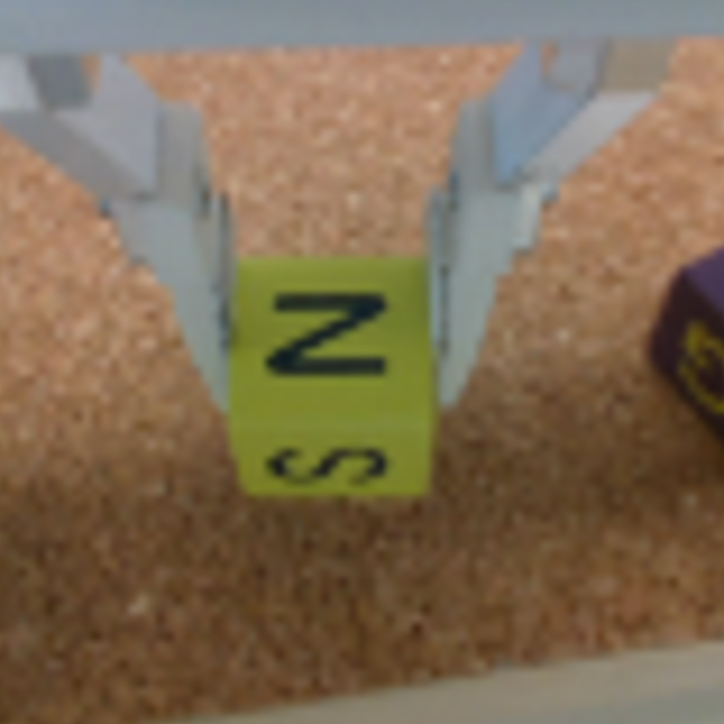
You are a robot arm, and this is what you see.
(1) Quick one: depth of the point at (261, 636)? Roughly is fine. Reply in plain English.
Solution: Its depth is about 20 centimeters.
(2) is the point at (50, 719) nearer to camera compared to the point at (96, 453)
Solution: yes
(3) How distant is the point at (380, 490) from the point at (32, 618)? Roughly is fine. Reply in plain English.
Solution: That's roughly 8 centimeters.
